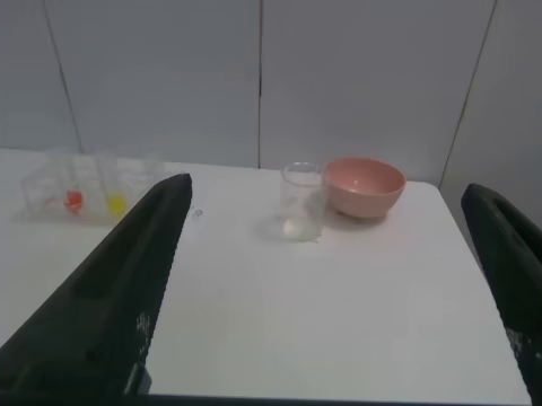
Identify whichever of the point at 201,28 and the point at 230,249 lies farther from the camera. The point at 201,28
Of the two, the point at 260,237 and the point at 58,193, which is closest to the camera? The point at 260,237
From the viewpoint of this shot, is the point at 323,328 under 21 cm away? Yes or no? No
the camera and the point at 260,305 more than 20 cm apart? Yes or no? Yes
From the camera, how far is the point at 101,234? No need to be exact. 61 cm
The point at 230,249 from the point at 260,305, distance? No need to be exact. 12 cm
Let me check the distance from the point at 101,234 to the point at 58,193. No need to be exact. 17 cm
